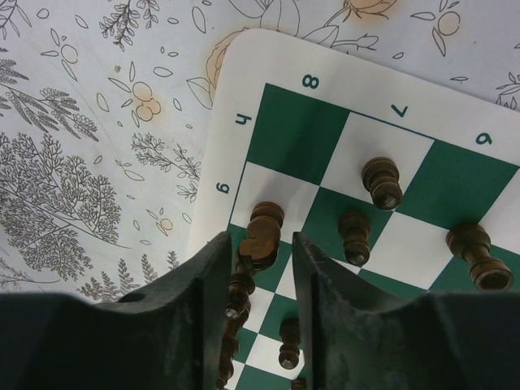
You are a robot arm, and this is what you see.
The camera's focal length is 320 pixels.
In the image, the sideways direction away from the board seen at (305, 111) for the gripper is left.
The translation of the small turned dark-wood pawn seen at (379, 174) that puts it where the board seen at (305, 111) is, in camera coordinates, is 0.030 meters left, 0.027 meters up and 0.004 meters forward.
